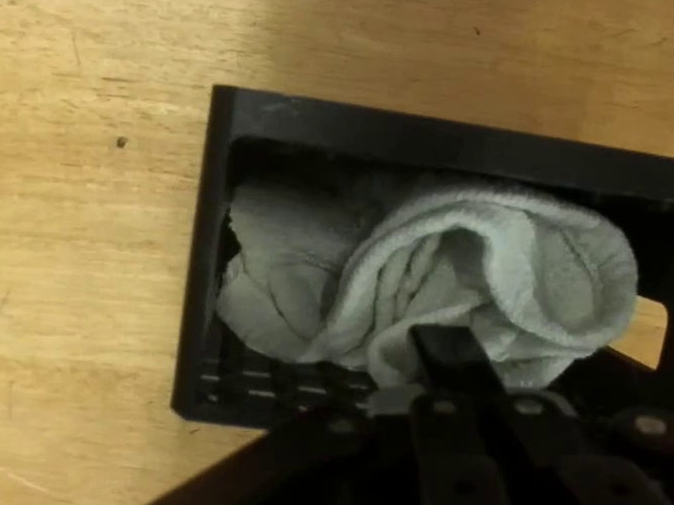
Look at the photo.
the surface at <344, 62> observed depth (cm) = 30
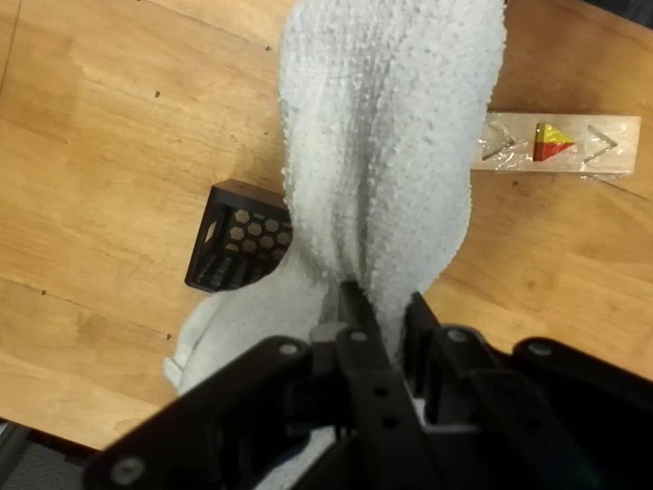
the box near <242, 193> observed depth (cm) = 36
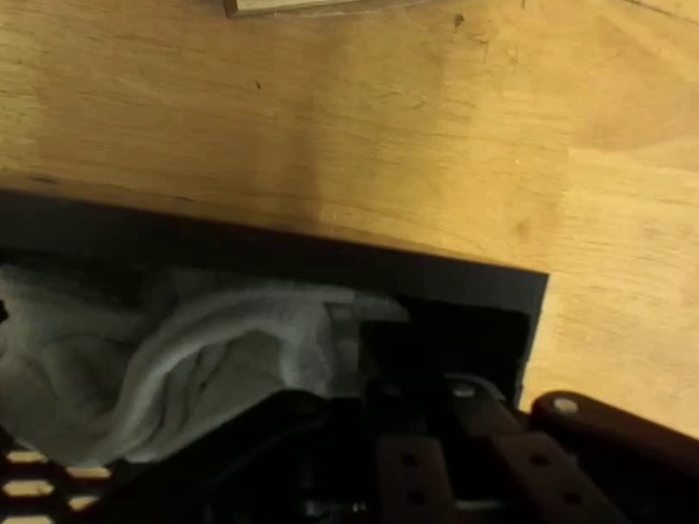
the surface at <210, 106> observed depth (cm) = 25
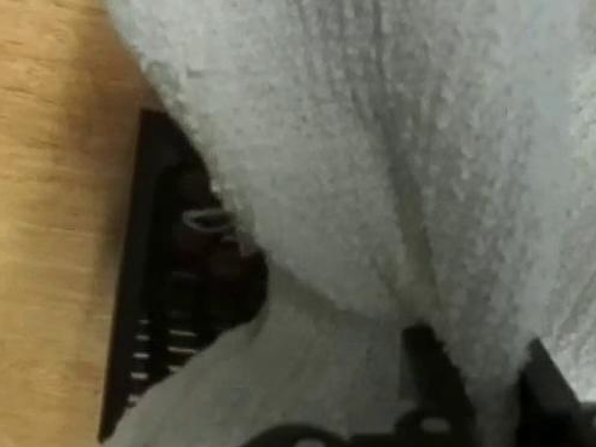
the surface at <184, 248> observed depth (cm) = 32
